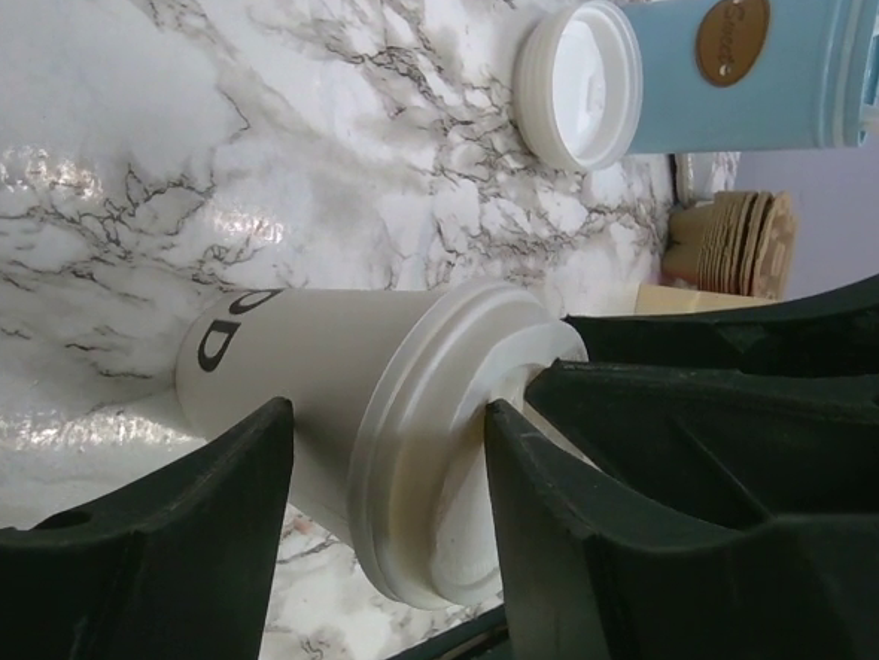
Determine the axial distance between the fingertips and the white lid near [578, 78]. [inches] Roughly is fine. Roughly 10 in.
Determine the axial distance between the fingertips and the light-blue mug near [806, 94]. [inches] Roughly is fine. Roughly 10 in.
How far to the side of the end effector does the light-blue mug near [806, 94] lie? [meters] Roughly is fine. About 0.24 m to the right.
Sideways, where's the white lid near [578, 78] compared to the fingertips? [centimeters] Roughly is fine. Around 11 cm to the right.
